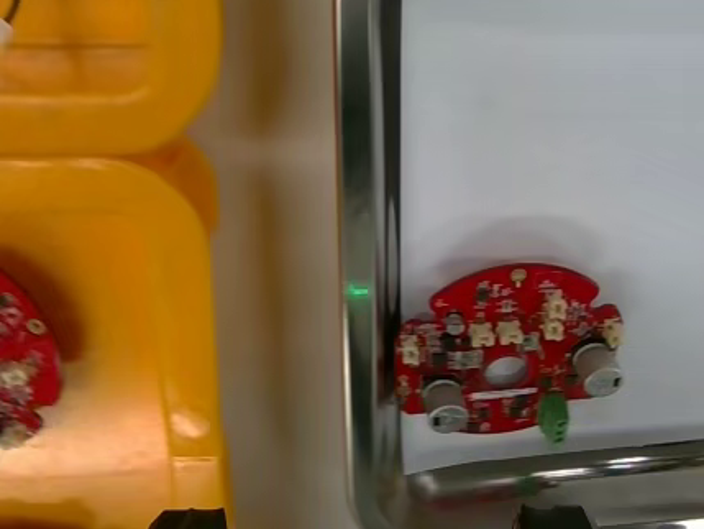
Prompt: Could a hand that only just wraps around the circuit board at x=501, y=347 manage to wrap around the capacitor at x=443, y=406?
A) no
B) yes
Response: B) yes

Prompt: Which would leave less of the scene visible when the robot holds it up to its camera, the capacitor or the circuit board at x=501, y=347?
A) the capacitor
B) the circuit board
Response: B) the circuit board

